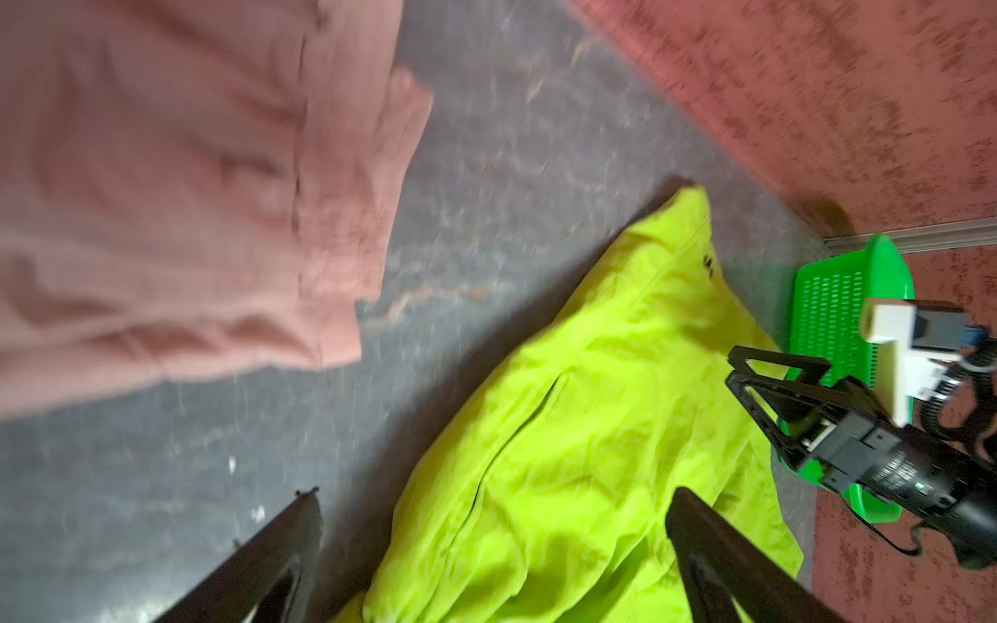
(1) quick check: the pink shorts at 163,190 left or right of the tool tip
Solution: left
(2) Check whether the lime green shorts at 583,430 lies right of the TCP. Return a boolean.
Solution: True
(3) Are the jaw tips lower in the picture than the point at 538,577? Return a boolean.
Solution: False
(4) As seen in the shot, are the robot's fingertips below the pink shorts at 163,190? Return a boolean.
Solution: True
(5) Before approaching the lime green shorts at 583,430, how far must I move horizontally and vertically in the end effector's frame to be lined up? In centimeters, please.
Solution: 8.1 right, 13.8 down
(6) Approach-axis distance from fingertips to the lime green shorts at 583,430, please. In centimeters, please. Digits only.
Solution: 16.7
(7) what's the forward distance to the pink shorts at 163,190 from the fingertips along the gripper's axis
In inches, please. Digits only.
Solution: 4.3
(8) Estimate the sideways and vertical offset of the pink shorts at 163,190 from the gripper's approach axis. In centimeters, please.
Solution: 15.2 left, 6.1 up
